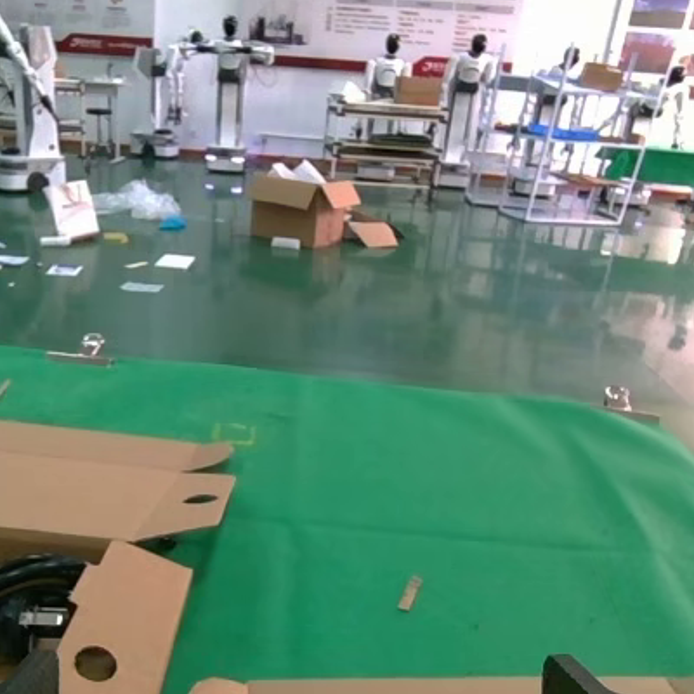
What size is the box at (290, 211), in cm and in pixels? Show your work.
Actual size ≈ 56.8 cm
Edge pixels: (252, 208), (343, 216)
Apparent size = √((343 − 252)² + (216 − 208)²) = 91 px
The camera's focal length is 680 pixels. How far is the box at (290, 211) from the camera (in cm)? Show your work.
Depth = focal length × actual size / apparent size = 680 × 56.8 / 91 = 424.4 cm
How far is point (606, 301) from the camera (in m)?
3.704
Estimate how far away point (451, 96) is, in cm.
551.4
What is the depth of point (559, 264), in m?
4.202
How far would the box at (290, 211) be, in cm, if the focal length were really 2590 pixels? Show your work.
Depth = focal length × actual size / apparent size = 2590 × 56.8 / 91 = 1616.6 cm
